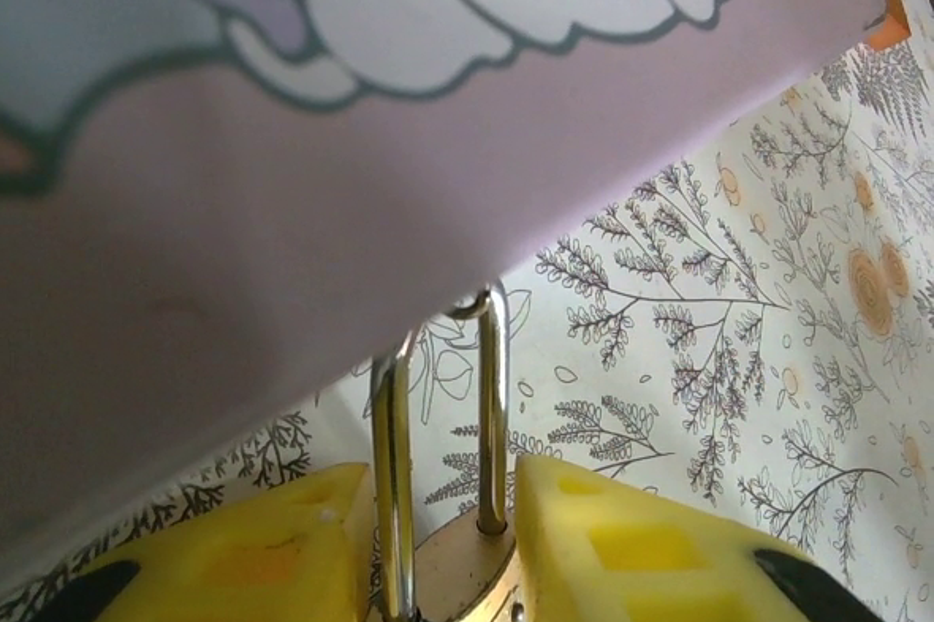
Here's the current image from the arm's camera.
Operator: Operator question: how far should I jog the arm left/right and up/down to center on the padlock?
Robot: 1 millimetre to the right; 8 millimetres down
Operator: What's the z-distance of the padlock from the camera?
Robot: 87 millimetres
